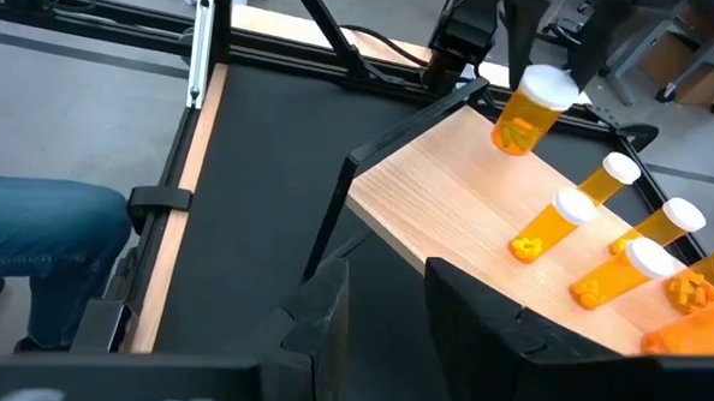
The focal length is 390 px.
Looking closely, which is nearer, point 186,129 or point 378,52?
point 186,129

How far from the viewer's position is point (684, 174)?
2475 mm

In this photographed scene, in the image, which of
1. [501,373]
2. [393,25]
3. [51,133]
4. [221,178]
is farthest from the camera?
[393,25]

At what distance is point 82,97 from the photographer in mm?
1544

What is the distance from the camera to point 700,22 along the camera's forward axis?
2.875 meters

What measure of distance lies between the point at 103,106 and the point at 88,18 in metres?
1.212

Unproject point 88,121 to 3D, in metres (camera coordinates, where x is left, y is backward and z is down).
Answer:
(1.041, -1.476, -0.305)

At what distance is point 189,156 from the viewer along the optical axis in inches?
17.82

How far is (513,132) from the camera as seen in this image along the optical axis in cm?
32.8

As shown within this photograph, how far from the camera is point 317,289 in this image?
0.270ft

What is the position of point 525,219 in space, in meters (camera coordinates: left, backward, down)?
(-0.139, -0.323, 0.015)

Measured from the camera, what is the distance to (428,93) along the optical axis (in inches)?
25.17

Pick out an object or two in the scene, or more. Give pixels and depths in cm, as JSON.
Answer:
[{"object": "orange medicine bottle", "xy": [524, 111], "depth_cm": 30.8}]

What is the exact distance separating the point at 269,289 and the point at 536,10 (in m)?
0.322

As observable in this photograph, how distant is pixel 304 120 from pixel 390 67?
0.198 m

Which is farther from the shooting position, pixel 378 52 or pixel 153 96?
pixel 153 96

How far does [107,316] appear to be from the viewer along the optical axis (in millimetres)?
277

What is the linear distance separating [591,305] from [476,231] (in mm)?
94
